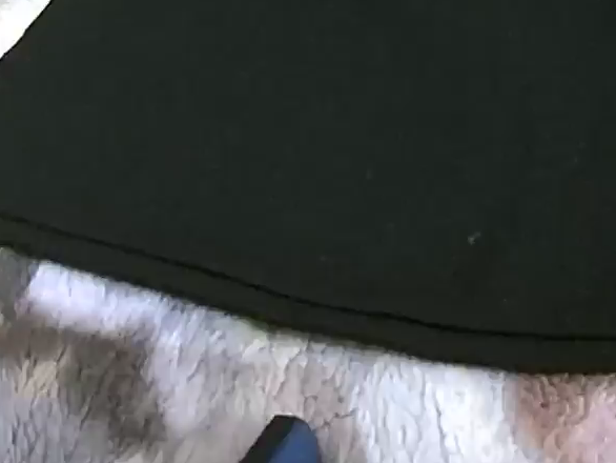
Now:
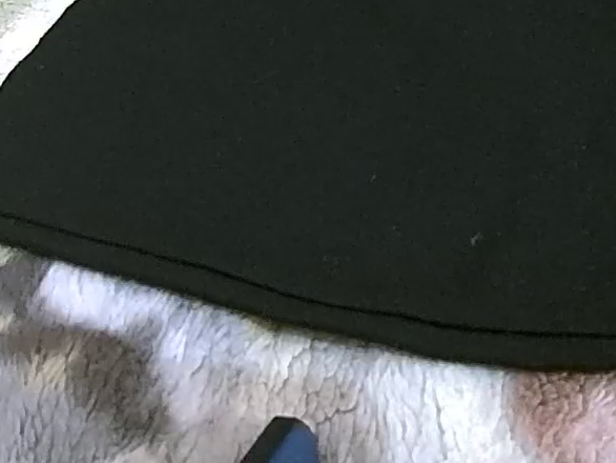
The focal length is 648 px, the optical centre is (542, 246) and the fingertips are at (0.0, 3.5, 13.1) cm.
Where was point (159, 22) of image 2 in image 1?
[146, 13]
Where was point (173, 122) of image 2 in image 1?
[155, 111]
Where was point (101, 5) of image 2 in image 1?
out of view
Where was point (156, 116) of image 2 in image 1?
[137, 105]
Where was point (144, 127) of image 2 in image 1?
[126, 117]
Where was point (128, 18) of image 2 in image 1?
[115, 9]
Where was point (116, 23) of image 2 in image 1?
[102, 14]
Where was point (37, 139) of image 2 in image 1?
[22, 133]
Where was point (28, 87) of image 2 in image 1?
[14, 80]
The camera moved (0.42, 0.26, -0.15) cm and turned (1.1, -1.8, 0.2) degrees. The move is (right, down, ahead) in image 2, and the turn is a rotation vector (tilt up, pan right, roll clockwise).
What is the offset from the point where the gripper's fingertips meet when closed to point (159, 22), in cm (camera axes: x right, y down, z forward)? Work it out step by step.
Match in image 1: (146, 13)
Lens distortion: too large to triangulate
Estimated depth ≈ 18.0 cm
Right of the camera ≈ -12.8 cm
Down from the camera ≈ -7.5 cm
From the fingertips = (right, down, depth) - fingertips = (-12.8, -7.5, 18.0) - (0.0, 3.5, 13.1) = (-12.8, -11.0, 4.9) cm
Between the fingers? no
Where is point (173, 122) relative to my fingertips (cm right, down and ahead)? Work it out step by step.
Match in image 1: (155, 111)
Lens distortion: too large to triangulate
Estimated depth ≈ 15.1 cm
Right of the camera ≈ -9.9 cm
Down from the camera ≈ -3.3 cm
From the fingertips = (right, down, depth) - fingertips = (-9.9, -3.3, 15.1) - (0.0, 3.5, 13.1) = (-9.9, -6.8, 2.0) cm
Between the fingers? no
